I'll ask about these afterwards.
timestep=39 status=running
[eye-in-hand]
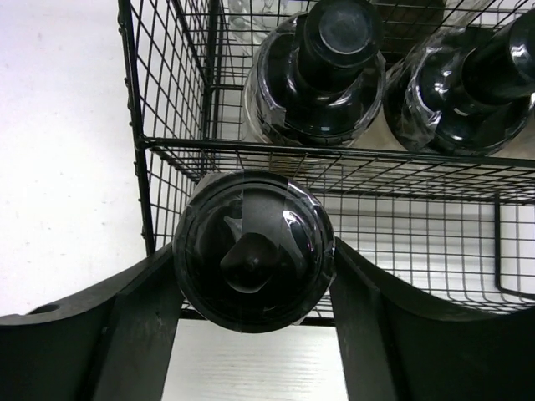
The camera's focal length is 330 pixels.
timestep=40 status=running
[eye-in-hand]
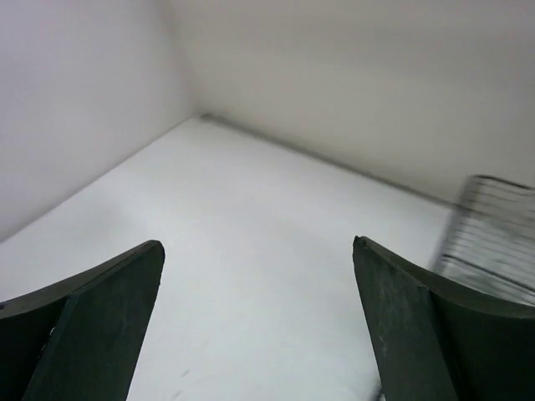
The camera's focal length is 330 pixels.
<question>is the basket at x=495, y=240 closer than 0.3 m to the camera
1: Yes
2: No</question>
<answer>2</answer>
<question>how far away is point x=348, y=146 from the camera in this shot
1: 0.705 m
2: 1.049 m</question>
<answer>1</answer>
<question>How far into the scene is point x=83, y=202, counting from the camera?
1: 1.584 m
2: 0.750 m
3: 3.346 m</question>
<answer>2</answer>
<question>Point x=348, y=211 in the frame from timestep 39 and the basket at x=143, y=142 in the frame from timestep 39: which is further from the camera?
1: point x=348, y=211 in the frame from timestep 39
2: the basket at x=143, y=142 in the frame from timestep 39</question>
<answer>1</answer>
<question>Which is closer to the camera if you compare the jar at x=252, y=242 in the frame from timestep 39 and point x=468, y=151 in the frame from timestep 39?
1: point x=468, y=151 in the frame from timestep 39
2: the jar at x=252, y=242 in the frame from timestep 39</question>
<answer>2</answer>
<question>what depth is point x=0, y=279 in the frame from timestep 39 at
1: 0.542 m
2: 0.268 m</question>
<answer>2</answer>
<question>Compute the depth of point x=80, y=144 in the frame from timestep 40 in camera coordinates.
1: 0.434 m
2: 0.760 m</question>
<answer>2</answer>
